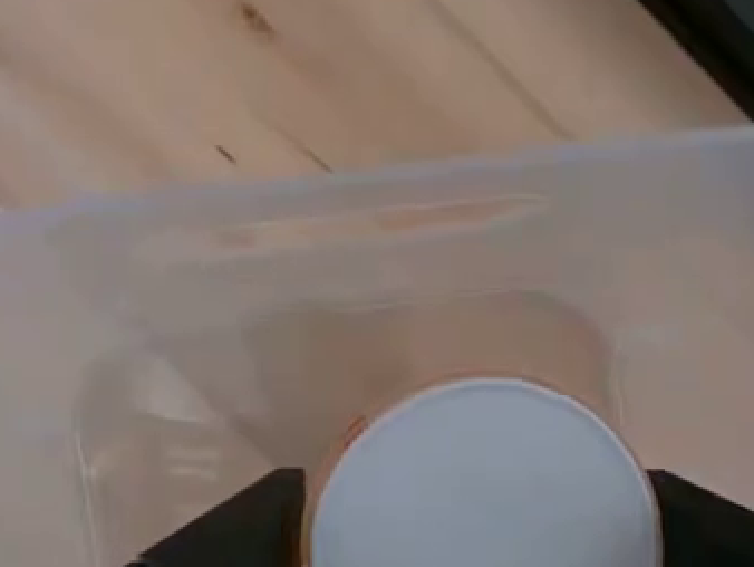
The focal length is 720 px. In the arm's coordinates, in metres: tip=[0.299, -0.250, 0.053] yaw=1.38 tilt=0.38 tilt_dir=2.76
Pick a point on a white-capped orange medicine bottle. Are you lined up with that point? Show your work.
White-capped orange medicine bottle: pixel (480, 552)
Where the gripper would land: (482, 495)
Gap right in the picture ~ -0.003 m
Gap up in the picture ~ -0.004 m
Picture right, in the arm's axes = (cos(yaw), sin(yaw)) = (cos(1.38), sin(1.38)) = (0.190, 0.982)
Picture up, in the arm's axes = (-sin(yaw), cos(yaw)) = (-0.982, 0.190)
Move = gap right * picture right + gap up * picture up = -0.003 * (0.190, 0.982) + (-0.004) * (-0.982, 0.190) = (0.003, -0.004) m
Goal = tip + move = (0.299, -0.250) + (0.003, -0.004) = (0.302, -0.254) m
Distance to move = sqrt(0.003**2 + (-0.004)**2) = 0.005 m
Lined up (within 0.02 m)? 0.005 < 0.02, so yes
